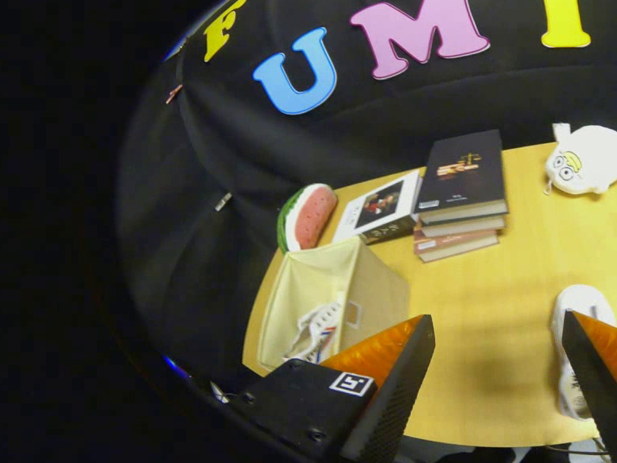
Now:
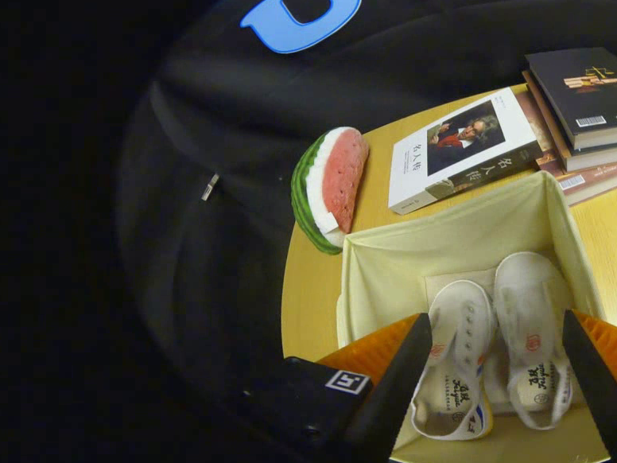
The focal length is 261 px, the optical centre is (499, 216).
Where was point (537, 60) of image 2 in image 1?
[437, 147]
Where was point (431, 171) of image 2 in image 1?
[356, 226]
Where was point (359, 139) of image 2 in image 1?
[328, 195]
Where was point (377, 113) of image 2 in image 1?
[349, 173]
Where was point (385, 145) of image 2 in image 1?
[345, 201]
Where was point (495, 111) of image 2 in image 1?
[401, 189]
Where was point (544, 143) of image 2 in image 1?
[416, 216]
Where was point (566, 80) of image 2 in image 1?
[440, 168]
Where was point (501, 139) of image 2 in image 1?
[394, 211]
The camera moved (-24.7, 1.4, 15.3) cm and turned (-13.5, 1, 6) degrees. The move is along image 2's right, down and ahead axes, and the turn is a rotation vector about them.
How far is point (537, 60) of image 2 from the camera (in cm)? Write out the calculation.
In image 1: (437, 147)
Lens distortion: too large to triangulate
Depth ≈ 38.6 cm
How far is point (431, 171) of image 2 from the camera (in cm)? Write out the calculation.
In image 1: (356, 226)
Lens distortion: too large to triangulate
Depth ≈ 39.0 cm
